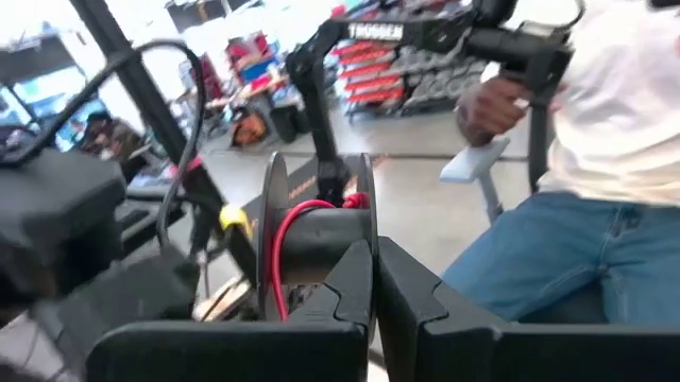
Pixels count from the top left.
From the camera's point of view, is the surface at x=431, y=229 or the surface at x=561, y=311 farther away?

Out of the surface at x=561, y=311 and the surface at x=431, y=229, the one further from the camera is the surface at x=431, y=229.

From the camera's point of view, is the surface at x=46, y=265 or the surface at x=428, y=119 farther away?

Out of the surface at x=428, y=119 and the surface at x=46, y=265, the one further from the camera is the surface at x=428, y=119.

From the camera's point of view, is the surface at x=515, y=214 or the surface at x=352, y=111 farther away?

Out of the surface at x=352, y=111 and the surface at x=515, y=214, the one further from the camera is the surface at x=352, y=111.

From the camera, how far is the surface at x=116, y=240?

The range from the camera to the surface at x=116, y=240 is 20.6 cm.

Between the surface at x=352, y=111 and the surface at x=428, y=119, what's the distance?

From the surface at x=352, y=111 to the surface at x=428, y=119 it is 108.0 cm.

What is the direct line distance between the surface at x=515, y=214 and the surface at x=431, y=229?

As the crow flies, the surface at x=515, y=214 to the surface at x=431, y=229 is 117.1 cm.

